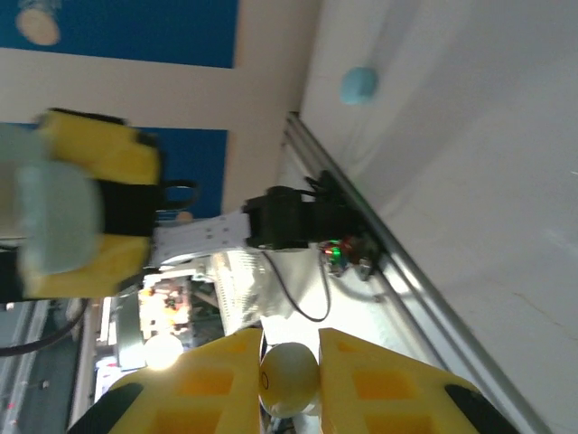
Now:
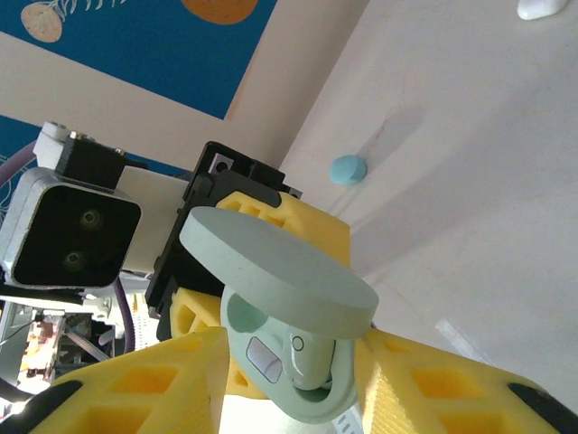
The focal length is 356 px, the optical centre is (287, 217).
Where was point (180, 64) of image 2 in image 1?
[170, 24]
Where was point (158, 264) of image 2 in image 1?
moved
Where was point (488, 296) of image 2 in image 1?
[513, 199]
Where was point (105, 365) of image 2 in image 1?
on the gripper
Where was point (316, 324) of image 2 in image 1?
moved
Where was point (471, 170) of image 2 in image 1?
[481, 45]
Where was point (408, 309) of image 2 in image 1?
[434, 229]
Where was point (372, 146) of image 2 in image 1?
[377, 50]
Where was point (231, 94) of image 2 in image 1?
[232, 38]
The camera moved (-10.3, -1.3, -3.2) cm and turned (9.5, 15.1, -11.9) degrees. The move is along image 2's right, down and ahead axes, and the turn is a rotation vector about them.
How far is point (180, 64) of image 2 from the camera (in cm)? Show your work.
In image 1: (170, 24)
Lens distortion: small
With the camera's turn undone = (170, 24) rotated by (-9.5, -15.1, 11.9) degrees = (109, 48)
Parallax in x = 109 − 180 = -71 px
Pixels from centre = 109 − 287 = -178 px
Depth = (focal length × move right − pixels from centre × move ahead) / parallax = (356 × (-10.3) − (-178) × (-3.2)) / (-71) = (-3666.8 − 569.6) / (-71) = -4236.4 / (-71) = 59.7 cm
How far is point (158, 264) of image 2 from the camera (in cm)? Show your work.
In image 1: it moved, so can't triangulate
Depth by eye ≈ 17.2 cm
